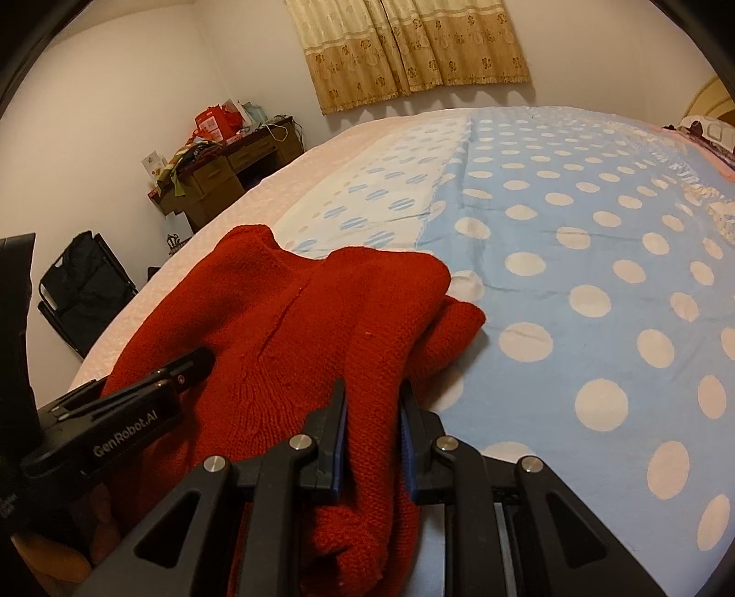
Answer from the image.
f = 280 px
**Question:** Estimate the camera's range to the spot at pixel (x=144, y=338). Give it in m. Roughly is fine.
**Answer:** About 0.14 m.

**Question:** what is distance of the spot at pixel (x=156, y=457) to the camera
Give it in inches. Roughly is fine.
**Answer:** About 4 in.

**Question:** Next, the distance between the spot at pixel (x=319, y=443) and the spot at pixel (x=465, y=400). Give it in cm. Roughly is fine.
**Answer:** About 8 cm.

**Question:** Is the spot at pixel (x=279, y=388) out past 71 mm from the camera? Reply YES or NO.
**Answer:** YES.

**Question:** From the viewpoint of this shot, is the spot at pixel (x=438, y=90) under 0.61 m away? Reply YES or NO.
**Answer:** NO.

